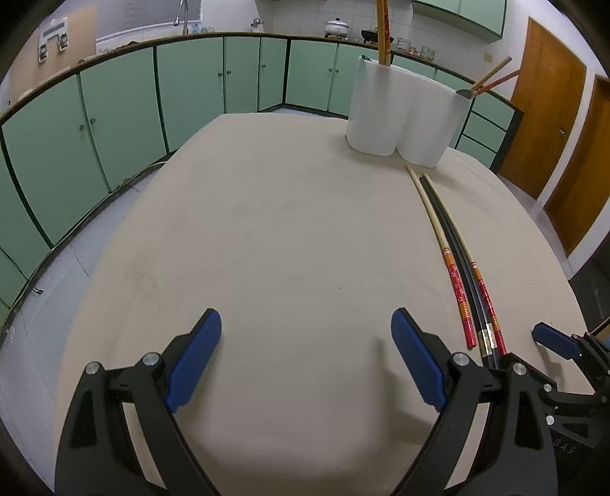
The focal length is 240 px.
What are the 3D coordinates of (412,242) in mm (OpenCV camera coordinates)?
(88, -6, 182)

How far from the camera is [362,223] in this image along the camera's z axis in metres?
0.190

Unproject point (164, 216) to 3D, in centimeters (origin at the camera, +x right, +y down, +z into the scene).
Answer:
(-12.3, -2.8, 17.5)

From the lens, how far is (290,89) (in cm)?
194.8

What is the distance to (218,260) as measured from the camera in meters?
0.152

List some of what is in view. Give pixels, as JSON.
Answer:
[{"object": "door", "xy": [541, 114]}, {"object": "cabinets", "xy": [114, 114]}]

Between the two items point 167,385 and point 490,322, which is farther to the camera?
point 490,322

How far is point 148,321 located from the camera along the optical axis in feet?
0.378

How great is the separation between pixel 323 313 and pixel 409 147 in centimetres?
26.5

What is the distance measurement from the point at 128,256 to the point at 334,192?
0.189 metres

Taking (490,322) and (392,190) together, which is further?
(392,190)

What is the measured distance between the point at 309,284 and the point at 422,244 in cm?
10.7

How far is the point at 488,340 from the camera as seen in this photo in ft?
0.400

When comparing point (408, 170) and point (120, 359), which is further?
point (408, 170)

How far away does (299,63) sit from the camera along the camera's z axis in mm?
1698

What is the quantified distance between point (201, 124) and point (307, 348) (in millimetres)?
1616

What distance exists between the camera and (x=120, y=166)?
89.8 cm

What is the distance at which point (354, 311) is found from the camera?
0.137 m
